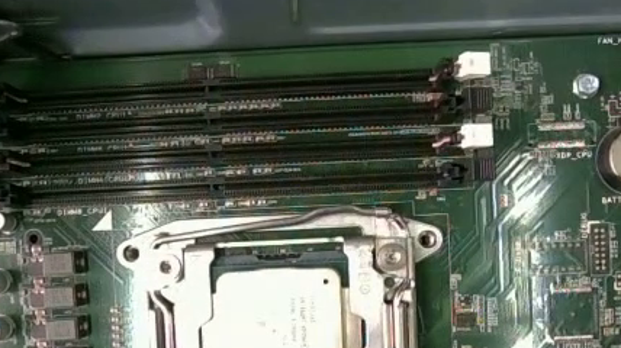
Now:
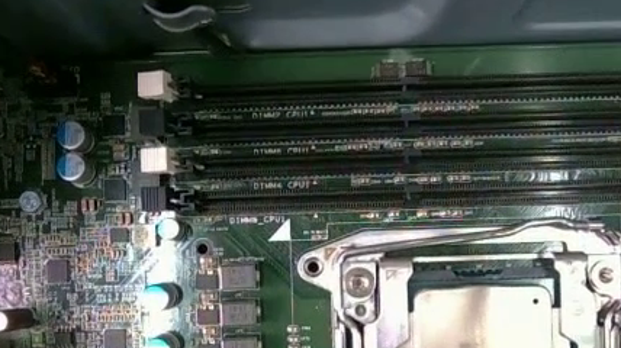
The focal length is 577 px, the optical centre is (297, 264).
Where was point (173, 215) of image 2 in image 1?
[5, 208]
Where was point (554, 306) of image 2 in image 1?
[344, 286]
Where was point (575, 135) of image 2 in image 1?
[368, 129]
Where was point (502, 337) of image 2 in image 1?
[296, 314]
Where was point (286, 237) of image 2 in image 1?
[108, 226]
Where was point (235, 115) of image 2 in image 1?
[61, 116]
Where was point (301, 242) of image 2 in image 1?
[121, 231]
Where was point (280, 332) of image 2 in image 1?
[104, 313]
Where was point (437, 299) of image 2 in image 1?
[236, 281]
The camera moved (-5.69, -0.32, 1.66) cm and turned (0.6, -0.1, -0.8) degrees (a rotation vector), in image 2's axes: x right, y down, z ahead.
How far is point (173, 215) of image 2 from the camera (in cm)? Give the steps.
Same point in image 1: (5, 208)
Lens distortion: small
Without the rotation = (5, 208) rotated by (-0.6, 0.1, 0.8) degrees = (7, 210)
Parallax in x = 7 - 173 = -166 px
Pixels from centre = 7 - 297 = -290 px
Depth = (focal length * move right - pixels from centre * move ahead) / parallax = (577 * (-5.69) - (-290) * 1.66) / (-166) = (-3283.13 - (-481.4)) / (-166) = -2801.73 / (-166) = 16.9 cm
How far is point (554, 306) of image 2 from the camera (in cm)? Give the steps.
Same point in image 1: (344, 286)
Lens distortion: small
Without the rotation = (344, 286) rotated by (-0.6, 0.1, 0.8) degrees = (345, 293)
Parallax in x = 345 - 554 = -209 px
Pixels from centre = 345 - 297 = 48 px
Depth = (focal length * move right - pixels from centre * move ahead) / parallax = (577 * (-5.69) - 48 * 1.66) / (-209) = (-3283.13 - 79.68) / (-209) = -3362.81 / (-209) = 16.1 cm
